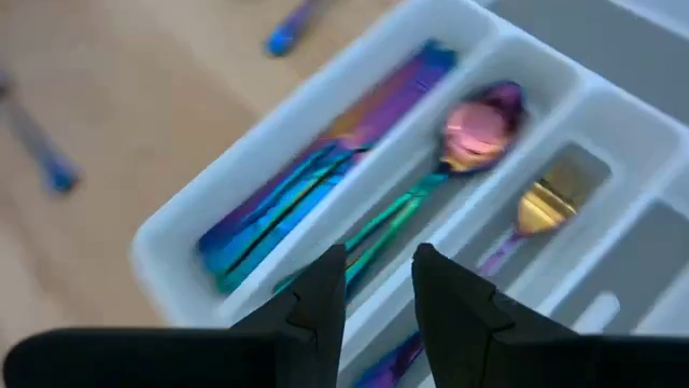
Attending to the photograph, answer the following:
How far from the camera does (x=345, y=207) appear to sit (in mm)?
219

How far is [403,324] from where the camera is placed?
8.07 inches

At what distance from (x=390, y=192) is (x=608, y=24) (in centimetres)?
21.2

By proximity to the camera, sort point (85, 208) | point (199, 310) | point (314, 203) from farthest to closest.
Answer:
point (85, 208), point (314, 203), point (199, 310)

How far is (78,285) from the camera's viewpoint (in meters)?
0.243

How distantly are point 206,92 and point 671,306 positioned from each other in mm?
345

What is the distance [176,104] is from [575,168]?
0.298 metres

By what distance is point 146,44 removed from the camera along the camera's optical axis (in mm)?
317

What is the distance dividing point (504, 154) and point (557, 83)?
53mm

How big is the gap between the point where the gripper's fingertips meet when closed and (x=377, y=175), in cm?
11.7

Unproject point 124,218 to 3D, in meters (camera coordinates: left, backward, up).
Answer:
(0.165, -0.257, -0.016)

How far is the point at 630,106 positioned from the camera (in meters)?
0.190

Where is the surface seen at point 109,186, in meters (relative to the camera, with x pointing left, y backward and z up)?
(0.185, -0.268, 0.007)

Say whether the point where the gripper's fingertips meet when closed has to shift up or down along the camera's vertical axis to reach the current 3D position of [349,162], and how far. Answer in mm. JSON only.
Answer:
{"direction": "up", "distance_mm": 41}

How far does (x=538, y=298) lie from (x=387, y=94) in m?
0.162

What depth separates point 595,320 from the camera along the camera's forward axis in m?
0.195

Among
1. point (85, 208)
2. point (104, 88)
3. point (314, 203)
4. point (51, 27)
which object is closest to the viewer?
point (314, 203)

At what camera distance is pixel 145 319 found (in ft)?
0.747

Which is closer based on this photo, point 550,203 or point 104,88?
point 550,203

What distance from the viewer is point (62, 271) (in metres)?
0.248

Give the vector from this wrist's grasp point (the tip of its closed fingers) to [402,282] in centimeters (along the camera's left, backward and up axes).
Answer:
(-2.1, -9.0, -3.1)

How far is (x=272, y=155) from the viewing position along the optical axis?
0.231 m

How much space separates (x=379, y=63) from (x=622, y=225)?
0.171 metres

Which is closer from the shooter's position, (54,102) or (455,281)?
(455,281)

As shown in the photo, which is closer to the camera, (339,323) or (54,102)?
(339,323)

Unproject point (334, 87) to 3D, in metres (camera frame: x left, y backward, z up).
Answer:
(0.008, -0.227, 0.071)

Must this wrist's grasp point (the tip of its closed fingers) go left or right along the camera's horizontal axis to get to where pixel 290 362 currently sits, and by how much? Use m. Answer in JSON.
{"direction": "left", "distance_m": 0.017}
